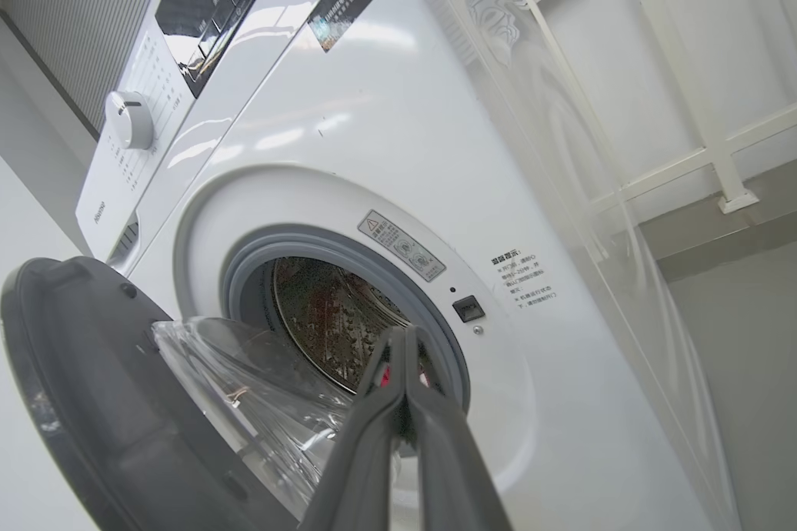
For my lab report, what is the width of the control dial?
0.046 metres

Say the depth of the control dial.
0.348 metres

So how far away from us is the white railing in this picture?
0.812 metres

